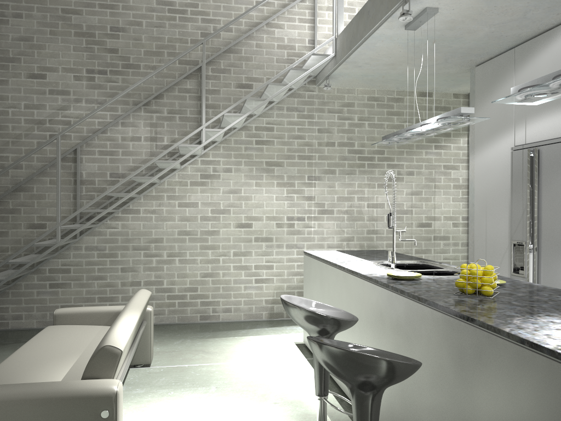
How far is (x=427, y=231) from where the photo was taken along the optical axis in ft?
21.5

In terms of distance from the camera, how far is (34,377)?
9.52 ft

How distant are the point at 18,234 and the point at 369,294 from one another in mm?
4390

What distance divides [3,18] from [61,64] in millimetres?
802

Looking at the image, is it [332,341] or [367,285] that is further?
[367,285]

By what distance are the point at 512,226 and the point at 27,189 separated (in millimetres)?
5278

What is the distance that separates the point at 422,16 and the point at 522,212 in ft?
6.63

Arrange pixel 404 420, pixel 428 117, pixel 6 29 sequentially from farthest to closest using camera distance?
pixel 428 117
pixel 6 29
pixel 404 420

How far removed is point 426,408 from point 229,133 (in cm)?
430

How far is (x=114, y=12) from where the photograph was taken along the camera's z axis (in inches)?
229

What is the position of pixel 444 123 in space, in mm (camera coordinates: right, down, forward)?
(1168, -622, 3458)

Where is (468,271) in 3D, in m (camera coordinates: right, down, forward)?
(0.98, 0.32, 2.54)

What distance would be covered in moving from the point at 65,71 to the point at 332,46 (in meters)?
3.14

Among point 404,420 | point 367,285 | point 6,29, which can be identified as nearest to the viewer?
point 404,420

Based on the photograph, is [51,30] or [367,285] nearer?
[367,285]

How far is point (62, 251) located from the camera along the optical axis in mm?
5666

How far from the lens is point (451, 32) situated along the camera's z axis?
14.2 feet

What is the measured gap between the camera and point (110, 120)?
582 cm

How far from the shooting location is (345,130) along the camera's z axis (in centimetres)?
633

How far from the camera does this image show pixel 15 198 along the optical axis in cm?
564

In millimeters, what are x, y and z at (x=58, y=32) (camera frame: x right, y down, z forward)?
(-2605, -2090, 5712)

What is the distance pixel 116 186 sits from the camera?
4953mm

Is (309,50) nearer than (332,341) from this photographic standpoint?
No
